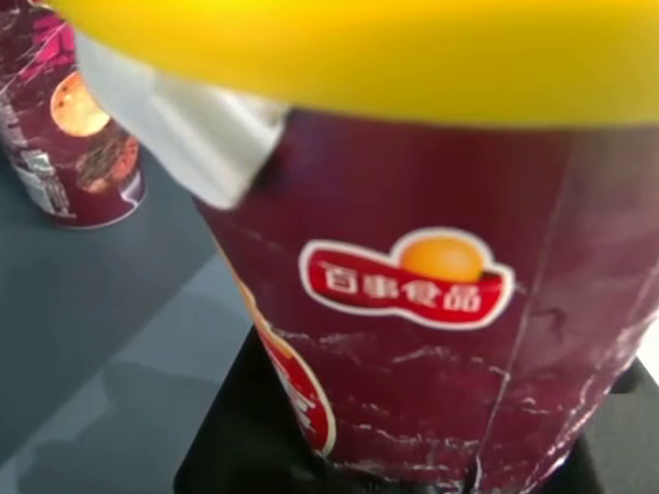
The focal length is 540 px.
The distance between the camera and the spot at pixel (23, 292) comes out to 0.291 m.
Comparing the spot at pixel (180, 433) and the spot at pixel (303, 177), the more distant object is the spot at pixel (180, 433).
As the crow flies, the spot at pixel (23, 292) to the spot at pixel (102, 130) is 0.092 m.
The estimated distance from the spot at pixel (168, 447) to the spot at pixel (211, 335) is 0.062 m.
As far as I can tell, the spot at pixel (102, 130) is 0.293 m from the camera.
